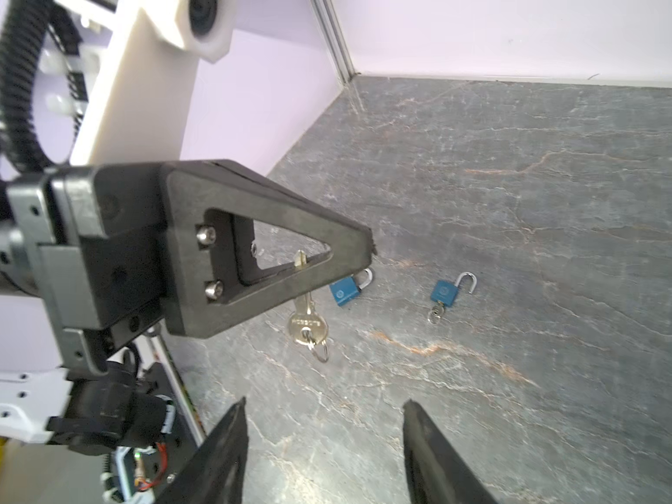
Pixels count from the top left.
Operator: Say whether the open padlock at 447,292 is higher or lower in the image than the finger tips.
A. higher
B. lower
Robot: A
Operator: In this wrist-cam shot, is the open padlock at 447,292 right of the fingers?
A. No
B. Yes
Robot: B
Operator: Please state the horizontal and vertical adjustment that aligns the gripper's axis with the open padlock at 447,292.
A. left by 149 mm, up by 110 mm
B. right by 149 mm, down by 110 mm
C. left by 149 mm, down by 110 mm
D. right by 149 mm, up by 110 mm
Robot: B
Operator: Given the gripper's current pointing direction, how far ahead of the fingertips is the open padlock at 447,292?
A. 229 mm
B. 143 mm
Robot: A
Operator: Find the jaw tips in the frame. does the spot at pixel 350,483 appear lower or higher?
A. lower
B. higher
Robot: A
